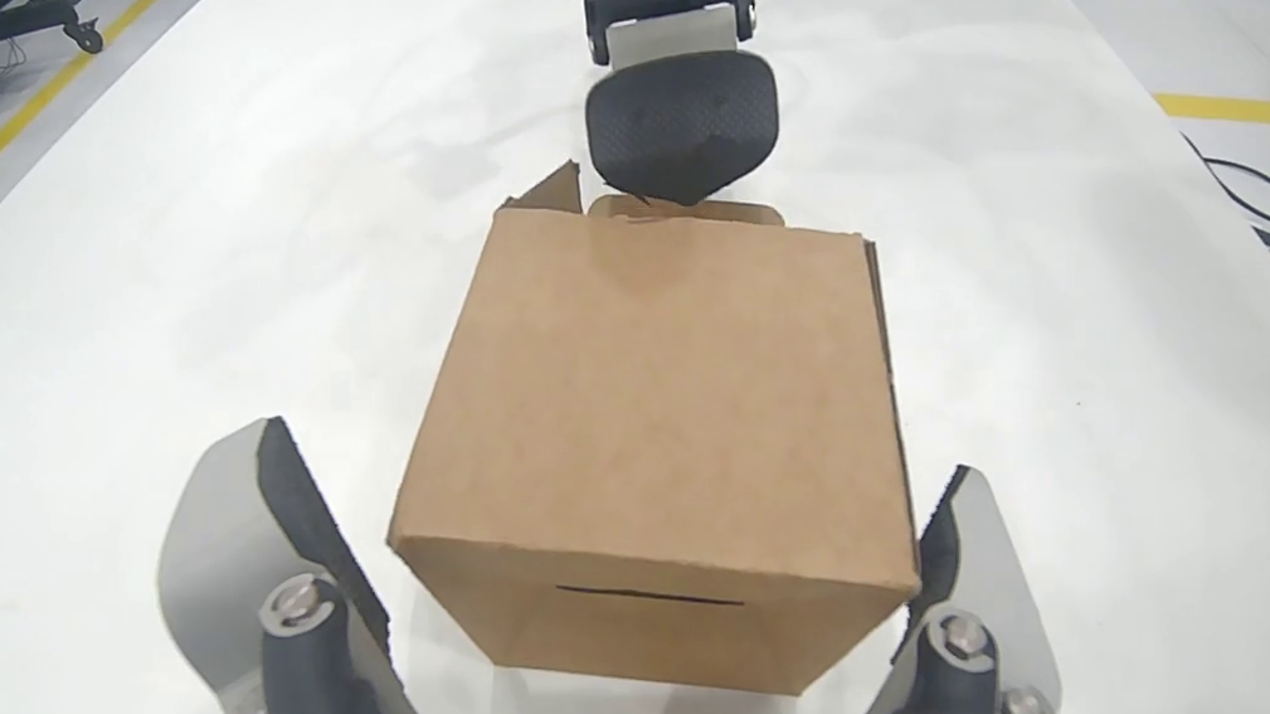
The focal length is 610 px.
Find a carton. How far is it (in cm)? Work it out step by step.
Location: (658, 421)
Opposite edges: (433, 392), (911, 497)
Size in the image = √((911 - 433)² + (497 - 392)²) = 489 px
Physical size ≈ 8.1 cm
Distance = focal length · physical size / size in the image = 610 · 8.1 / 489 = 10.1 cm
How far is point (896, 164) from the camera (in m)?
0.28
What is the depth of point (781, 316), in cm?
11.2
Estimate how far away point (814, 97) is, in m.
0.31
